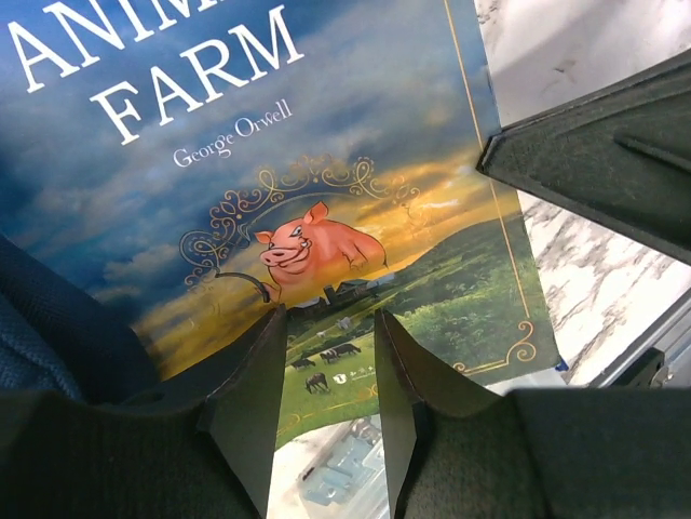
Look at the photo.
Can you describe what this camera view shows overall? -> A copy of Animal Farm by George Orwell lies on a white surface with grey marbling, its cover showing a pink pig in front of a cloudy sky and green fields. Dark gripper jaws reach in from the bottom, and another black object points in from the right. Dark blue fabric is on the left, and a clear plastic item sits below the book.
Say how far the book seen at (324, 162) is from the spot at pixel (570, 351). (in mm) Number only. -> 249
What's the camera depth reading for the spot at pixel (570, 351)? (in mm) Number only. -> 305
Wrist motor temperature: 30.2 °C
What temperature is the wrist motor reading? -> The wrist motor is reading 30.2 °C.
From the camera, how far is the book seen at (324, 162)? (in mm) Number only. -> 152
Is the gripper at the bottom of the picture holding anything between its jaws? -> No, its jaws are open with nothing gripped between them, though I can't tell whether they are touching the cover behind them.
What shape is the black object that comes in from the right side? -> It is a wedge that tapers toward a narrow, blunt tip.
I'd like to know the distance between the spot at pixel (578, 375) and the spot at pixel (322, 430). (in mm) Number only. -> 228
